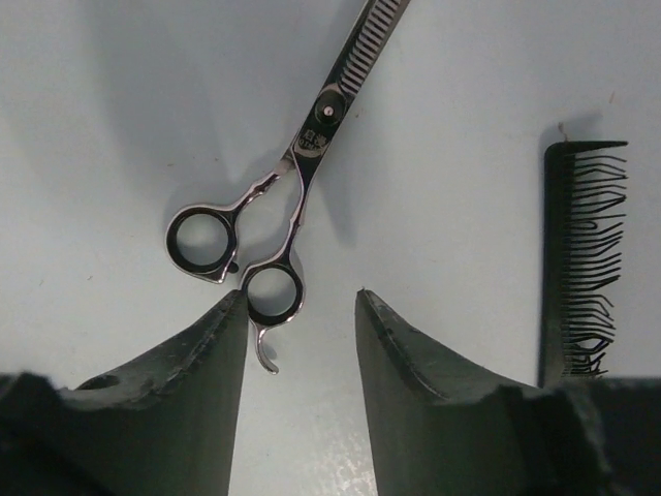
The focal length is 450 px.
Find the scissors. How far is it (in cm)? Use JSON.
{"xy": [362, 43], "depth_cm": 14.2}
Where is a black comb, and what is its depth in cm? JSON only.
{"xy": [587, 176], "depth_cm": 15.5}
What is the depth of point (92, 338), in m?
0.17
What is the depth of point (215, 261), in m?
0.16
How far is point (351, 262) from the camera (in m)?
0.17
